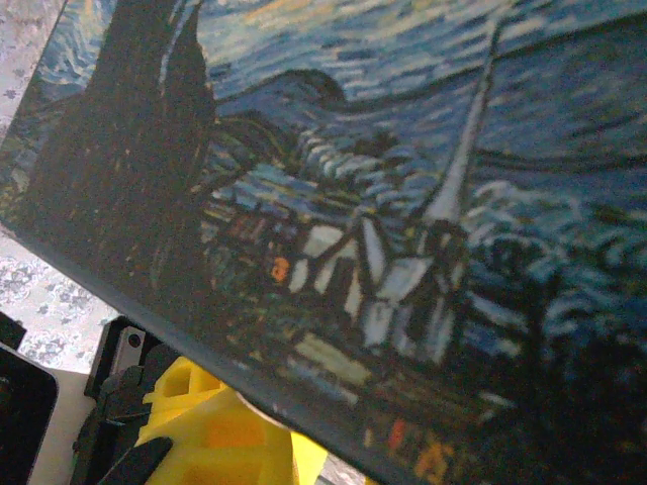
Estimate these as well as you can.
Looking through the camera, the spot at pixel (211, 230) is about 6.7 cm away.
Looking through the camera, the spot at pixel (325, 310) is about 5.7 cm away.
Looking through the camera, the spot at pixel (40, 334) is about 55.4 cm away.
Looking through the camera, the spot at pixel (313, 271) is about 5.9 cm away.
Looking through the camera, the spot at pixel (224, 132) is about 6.8 cm away.
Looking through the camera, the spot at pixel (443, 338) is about 5.0 cm away.
